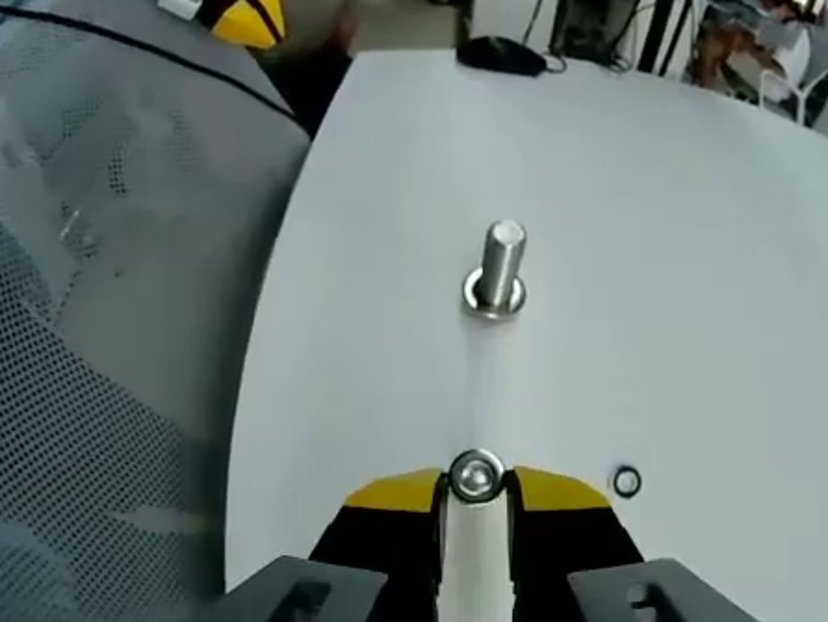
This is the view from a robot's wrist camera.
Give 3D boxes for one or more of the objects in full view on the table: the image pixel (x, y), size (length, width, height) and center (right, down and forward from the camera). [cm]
- silver metal bolt: [496, 290], [3.6, 2.5, 6.9], [4.4, -1.6, 21.0] cm

